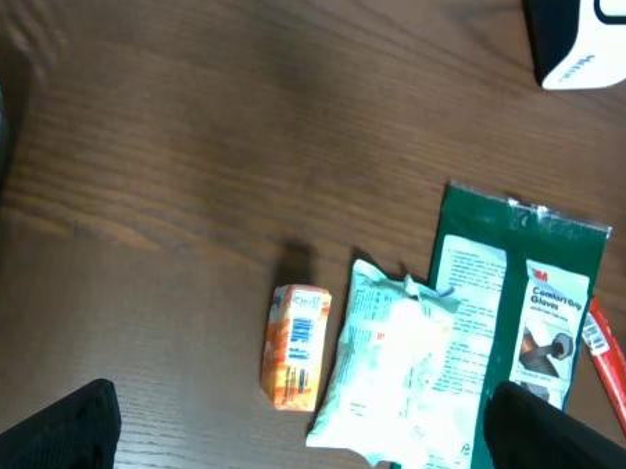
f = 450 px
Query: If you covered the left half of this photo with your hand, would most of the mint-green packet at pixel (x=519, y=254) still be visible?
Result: Yes
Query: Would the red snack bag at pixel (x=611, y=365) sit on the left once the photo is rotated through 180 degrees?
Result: Yes
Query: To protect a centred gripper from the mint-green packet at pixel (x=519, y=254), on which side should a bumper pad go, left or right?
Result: Right
